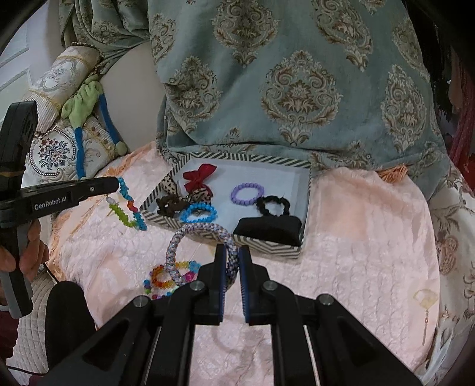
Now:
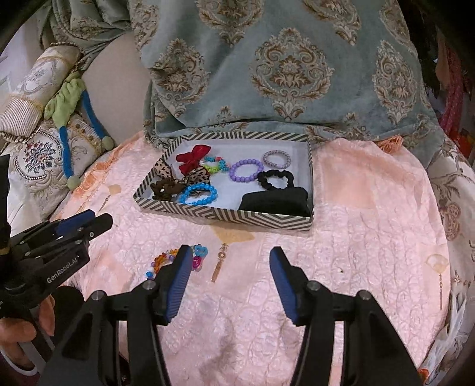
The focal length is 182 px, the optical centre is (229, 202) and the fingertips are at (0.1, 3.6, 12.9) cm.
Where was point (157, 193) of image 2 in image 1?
[161, 208]
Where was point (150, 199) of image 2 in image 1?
[155, 214]
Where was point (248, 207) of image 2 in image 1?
[242, 231]
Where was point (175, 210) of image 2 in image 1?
[177, 226]
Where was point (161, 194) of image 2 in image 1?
[165, 209]
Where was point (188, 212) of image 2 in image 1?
[188, 229]
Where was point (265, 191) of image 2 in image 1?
[261, 217]
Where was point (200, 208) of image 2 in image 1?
[199, 227]
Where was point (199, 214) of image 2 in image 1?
[197, 233]
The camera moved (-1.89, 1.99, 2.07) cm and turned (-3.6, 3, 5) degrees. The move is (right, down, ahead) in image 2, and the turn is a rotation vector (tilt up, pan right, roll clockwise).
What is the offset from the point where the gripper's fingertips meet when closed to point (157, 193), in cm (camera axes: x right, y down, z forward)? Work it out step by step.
Match in image 1: (161, 208)
Lens distortion: too large to triangulate
Estimated depth ≈ 33.1 cm
Right of the camera ≈ -13.9 cm
Down from the camera ≈ -1.7 cm
From the fingertips = (right, down, depth) - fingertips = (-13.9, -1.7, 33.1) - (0.1, 3.6, 12.9) = (-14.0, -5.3, 20.2) cm
If I closed now, would that point be between the fingertips? no
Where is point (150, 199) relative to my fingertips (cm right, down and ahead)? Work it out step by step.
Match in image 1: (155, 214)
Lens distortion: small
Corrected for the turn = (155, 214) rotated by (3.6, -3, -5) degrees = (145, 210)
Shift in y = 210 - 199 = 11 px
Pixels from centre = 210 - 202 = 8 px
Depth = (focal length · move down - pixels from centre · move ahead) / shift = (182 · 1.99 - 8 · 2.07) / 11 = (362.18 - 16.56) / 11 = 345.62 / 11 = 31.4 cm
Right of the camera ≈ -14.6 cm
Down from the camera ≈ -0.5 cm
From the fingertips = (right, down, depth) - fingertips = (-14.6, -0.5, 31.4) - (0.1, 3.6, 12.9) = (-14.7, -4.1, 18.5) cm
If I closed now, would that point be between the fingertips? no
